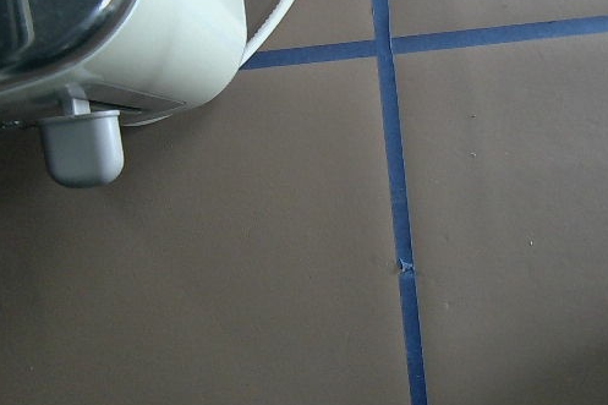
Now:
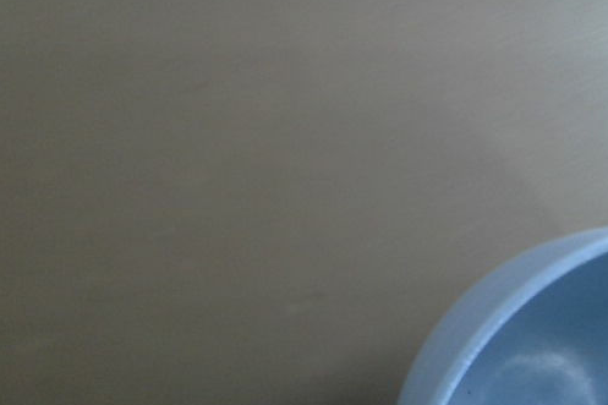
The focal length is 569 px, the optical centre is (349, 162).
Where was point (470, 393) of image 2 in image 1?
out of view
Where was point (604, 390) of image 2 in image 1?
out of view
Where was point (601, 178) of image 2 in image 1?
out of view
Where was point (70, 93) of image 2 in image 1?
[598, 192]
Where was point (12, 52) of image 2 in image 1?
[573, 176]
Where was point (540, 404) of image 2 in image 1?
out of view
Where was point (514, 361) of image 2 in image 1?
out of view
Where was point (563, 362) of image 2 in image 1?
out of view
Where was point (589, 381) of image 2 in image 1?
out of view
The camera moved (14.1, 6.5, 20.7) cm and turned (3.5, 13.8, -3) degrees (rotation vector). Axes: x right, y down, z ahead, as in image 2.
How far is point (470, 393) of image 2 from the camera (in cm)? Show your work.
Match in image 1: out of view, so can't triangulate
Depth by eye: about 18.2 cm
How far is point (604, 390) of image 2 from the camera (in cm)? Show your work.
Match in image 1: out of view, so can't triangulate
Depth by eye: about 18.7 cm
